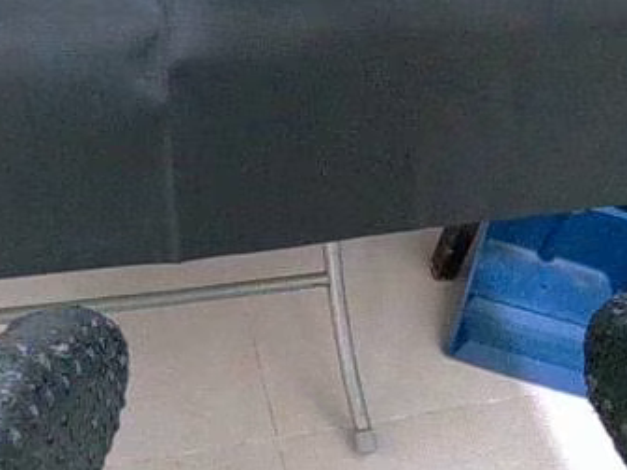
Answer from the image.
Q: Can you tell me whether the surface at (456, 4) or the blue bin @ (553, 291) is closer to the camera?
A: The surface at (456, 4) sits closer.
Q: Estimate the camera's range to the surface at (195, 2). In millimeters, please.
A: Approximately 250 millimeters.
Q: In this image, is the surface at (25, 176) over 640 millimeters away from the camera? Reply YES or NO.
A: NO
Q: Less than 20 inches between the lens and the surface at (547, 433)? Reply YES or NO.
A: NO
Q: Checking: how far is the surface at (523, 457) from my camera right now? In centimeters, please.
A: Approximately 88.5 centimeters.
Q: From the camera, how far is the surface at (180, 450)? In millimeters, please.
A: About 851 millimeters from the camera.
